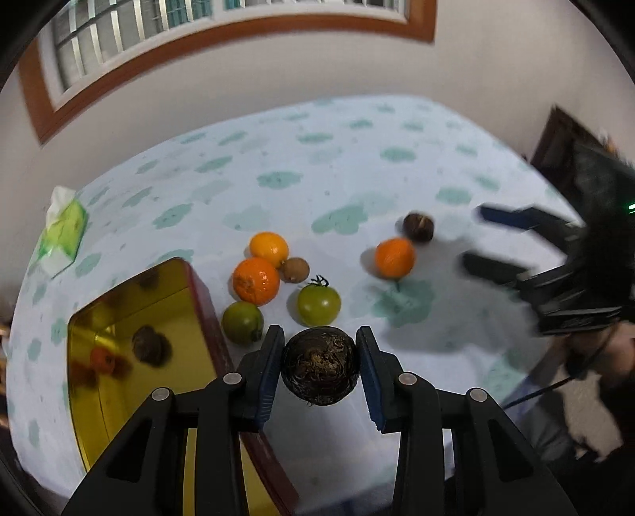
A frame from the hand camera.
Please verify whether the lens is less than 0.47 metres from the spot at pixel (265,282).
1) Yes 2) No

1

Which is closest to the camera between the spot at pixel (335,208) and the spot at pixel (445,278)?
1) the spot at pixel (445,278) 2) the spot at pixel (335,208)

1

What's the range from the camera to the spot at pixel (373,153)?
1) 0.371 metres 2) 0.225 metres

1

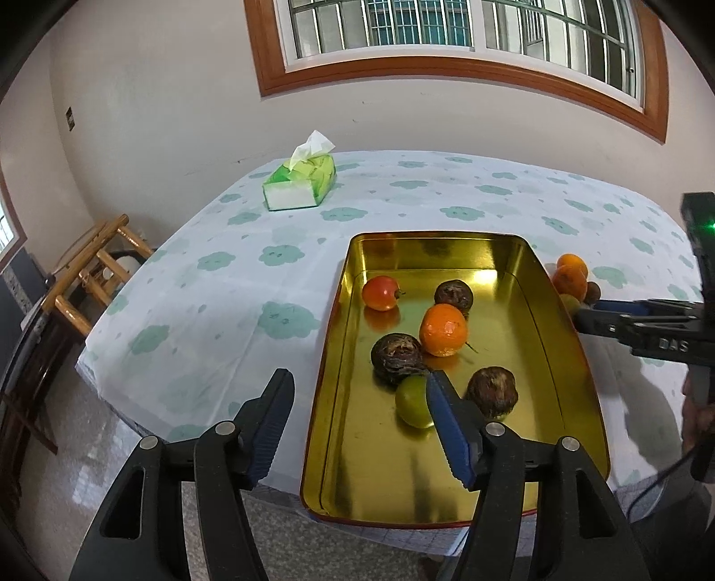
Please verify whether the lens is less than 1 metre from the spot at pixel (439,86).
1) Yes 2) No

1

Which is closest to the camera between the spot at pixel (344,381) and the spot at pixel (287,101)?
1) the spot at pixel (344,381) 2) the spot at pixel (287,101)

1

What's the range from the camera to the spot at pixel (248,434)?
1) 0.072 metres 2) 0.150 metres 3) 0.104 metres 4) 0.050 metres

1

